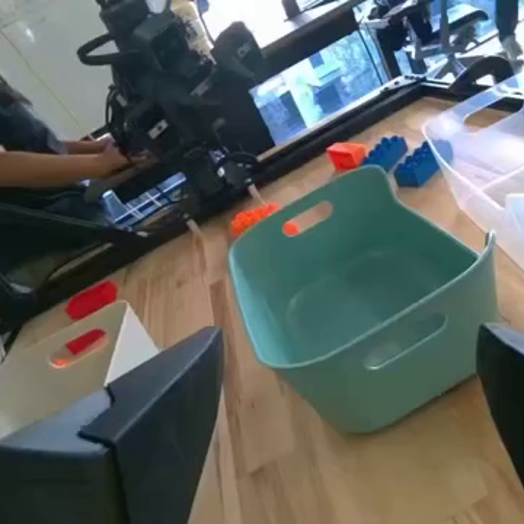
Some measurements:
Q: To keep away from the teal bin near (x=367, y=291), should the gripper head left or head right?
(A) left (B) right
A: (A)
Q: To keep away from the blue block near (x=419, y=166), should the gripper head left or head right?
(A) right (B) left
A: (B)
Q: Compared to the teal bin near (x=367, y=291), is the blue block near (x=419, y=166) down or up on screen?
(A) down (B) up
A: (B)
